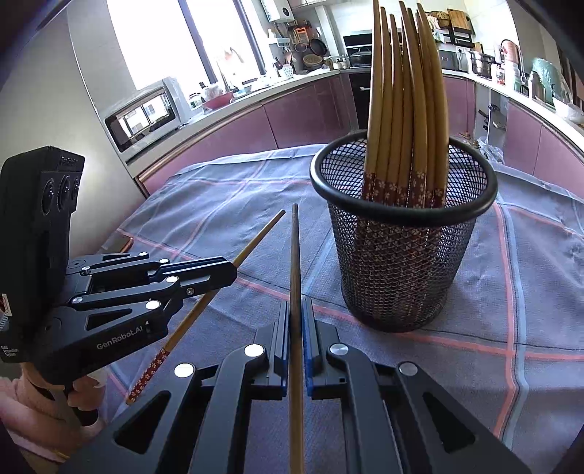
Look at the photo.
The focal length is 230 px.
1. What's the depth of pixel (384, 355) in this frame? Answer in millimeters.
118
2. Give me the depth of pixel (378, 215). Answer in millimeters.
67
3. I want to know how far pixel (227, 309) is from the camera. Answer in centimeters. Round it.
17
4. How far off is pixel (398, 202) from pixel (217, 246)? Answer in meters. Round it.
0.19
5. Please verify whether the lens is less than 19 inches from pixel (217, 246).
yep
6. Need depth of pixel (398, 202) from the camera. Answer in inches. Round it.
4
